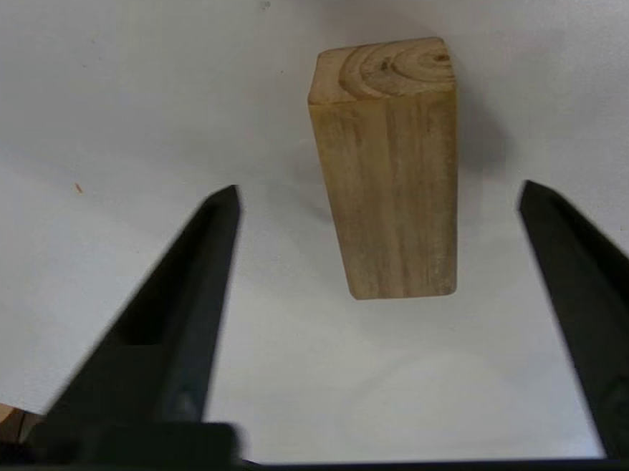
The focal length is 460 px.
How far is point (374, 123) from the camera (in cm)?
9.3
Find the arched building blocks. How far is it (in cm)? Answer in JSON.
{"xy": [389, 170], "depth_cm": 10.0}
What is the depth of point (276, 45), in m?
0.112
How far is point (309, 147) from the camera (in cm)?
13.1
